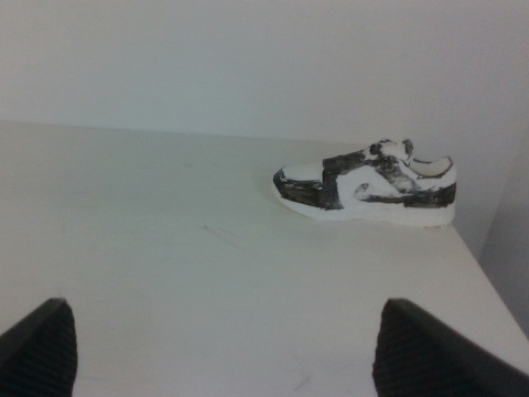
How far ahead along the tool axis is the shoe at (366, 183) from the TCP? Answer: Looks like 0.329 metres.
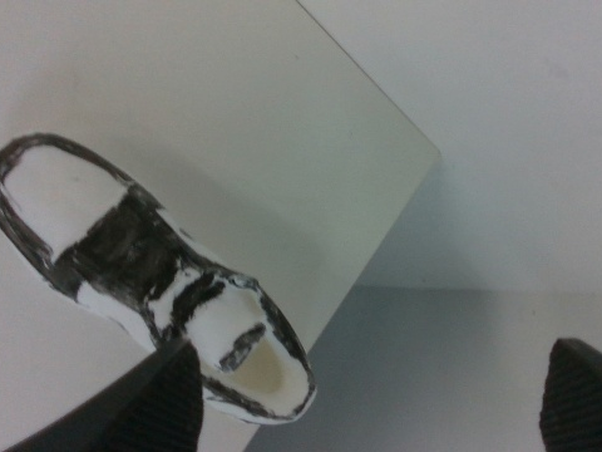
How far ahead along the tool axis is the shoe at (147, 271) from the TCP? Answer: Looks like 0.104 metres.
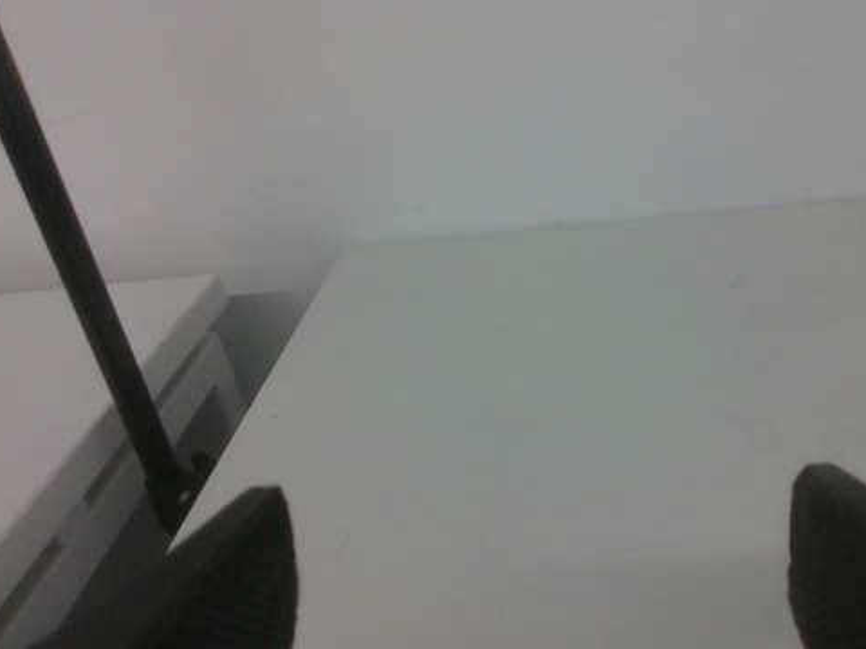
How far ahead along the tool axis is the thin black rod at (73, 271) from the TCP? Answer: Looks like 0.306 metres.
